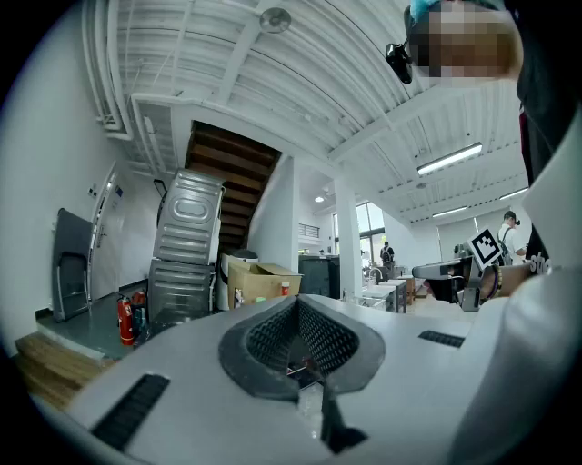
Question: With pixel (314, 285) as zero, what's the depth of pixel (242, 176)?
Answer: 0.34m, approximately.

Question: With pixel (392, 124) as zero, what's the depth of pixel (407, 142)?
Answer: 0.39m, approximately.

Question: With pixel (184, 199) as zero, what's the depth of pixel (276, 147)?
Answer: 0.64m, approximately.

Question: what is distance of pixel (348, 282) to the camera
Answer: It's about 1.74m away.

